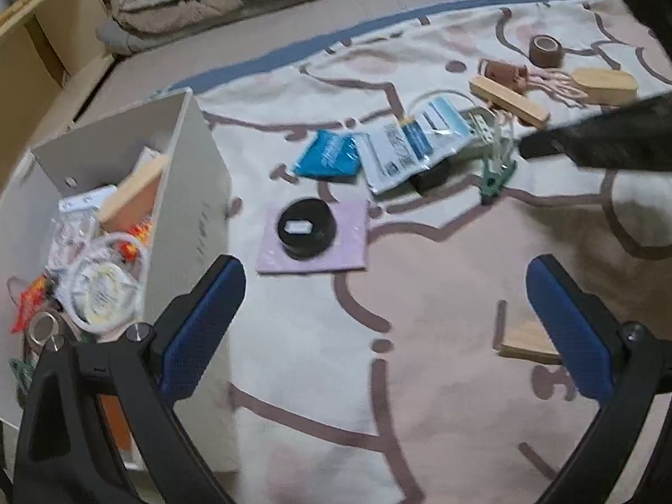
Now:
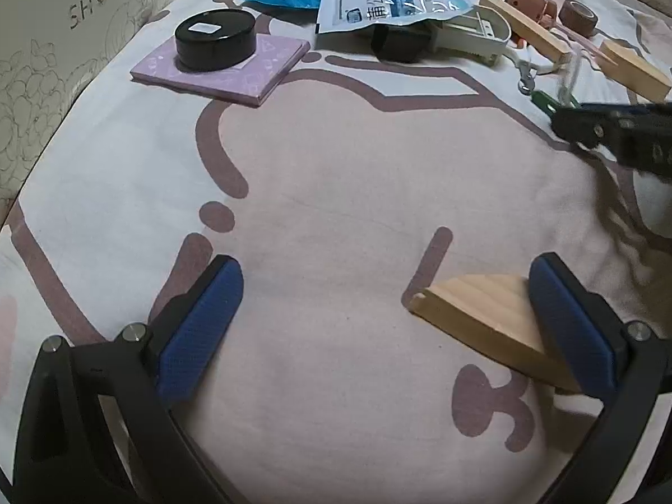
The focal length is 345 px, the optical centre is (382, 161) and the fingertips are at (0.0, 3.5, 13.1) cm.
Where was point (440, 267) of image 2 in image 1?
[506, 325]
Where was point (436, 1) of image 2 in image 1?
[443, 130]
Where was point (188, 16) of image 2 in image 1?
[272, 212]
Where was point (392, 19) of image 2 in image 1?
[420, 165]
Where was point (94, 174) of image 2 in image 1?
[288, 353]
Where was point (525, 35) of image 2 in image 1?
[510, 108]
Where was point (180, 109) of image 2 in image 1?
[316, 289]
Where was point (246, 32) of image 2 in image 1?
[327, 216]
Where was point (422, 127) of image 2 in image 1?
[469, 241]
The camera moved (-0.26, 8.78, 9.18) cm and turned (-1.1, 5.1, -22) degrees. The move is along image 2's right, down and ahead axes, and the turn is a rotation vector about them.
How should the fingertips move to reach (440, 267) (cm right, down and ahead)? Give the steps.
In image 1: (506, 325)
Lens distortion: too large to triangulate
Depth by eye: about 11.5 cm
Right of the camera: about 2.0 cm
Down from the camera: about 3.7 cm
From the fingertips = (right, down, depth) - fingertips = (2.0, 3.7, 11.5) - (0.0, 3.5, 13.1) = (2.0, 0.2, -1.6) cm
If I closed now, would that point be between the fingertips? maybe
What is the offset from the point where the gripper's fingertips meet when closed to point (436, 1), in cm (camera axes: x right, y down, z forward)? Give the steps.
In image 1: (443, 130)
Lens distortion: too large to triangulate
Depth by eye: about 20.0 cm
Right of the camera: about 3.4 cm
Down from the camera: about -10.2 cm
From the fingertips = (right, down, depth) - fingertips = (3.4, -10.2, 20.0) - (0.0, 3.5, 13.1) = (3.4, -13.7, 6.9) cm
If I closed now, would that point be between the fingertips? no
